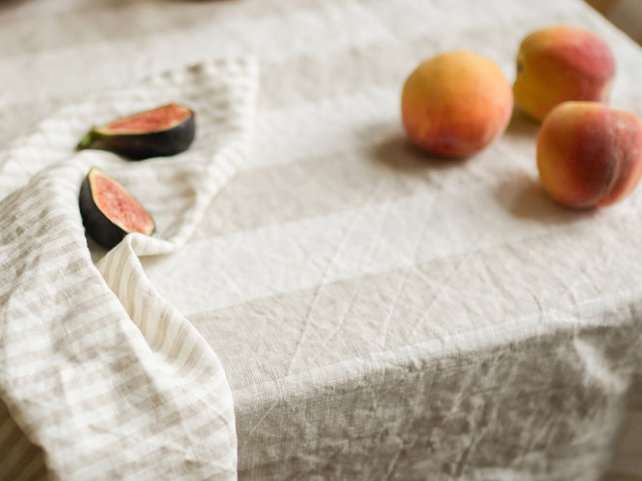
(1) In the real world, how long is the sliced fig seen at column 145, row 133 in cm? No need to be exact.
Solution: Physically, the sliced fig seen at column 145, row 133 is about 7 centimeters in length.
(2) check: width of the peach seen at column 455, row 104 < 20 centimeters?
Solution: Yes
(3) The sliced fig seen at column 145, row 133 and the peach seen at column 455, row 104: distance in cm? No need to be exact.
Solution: In the real scene, the sliced fig seen at column 145, row 133 and the peach seen at column 455, row 104 are separated by 18 centimeters, point to point.
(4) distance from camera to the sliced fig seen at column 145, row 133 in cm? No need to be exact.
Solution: The sliced fig seen at column 145, row 133 appears at a camera distance of 90 centimeters.
